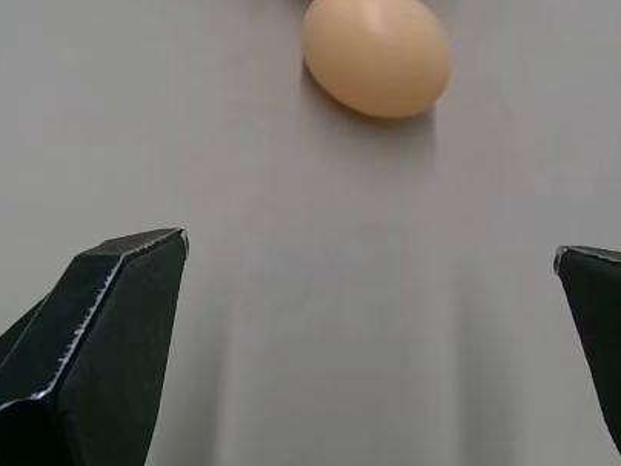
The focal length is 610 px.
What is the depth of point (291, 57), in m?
0.194
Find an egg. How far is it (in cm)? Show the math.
Position in the image: (377, 51)
Edge pixels: (303, 47), (449, 47)
Apparent size = 449 - 303 = 146 px
Actual size ~ 4.3 cm
Depth = focal length * actual size / apparent size = 610 * 4.3 / 146 = 18.0 cm
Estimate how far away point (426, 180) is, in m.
0.190
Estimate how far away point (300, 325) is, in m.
0.159
